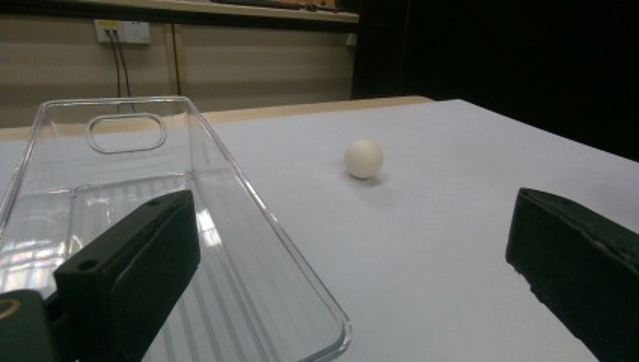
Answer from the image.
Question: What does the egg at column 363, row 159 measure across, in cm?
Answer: 3.9 cm

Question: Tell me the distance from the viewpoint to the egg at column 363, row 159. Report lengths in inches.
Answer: 12.6 in

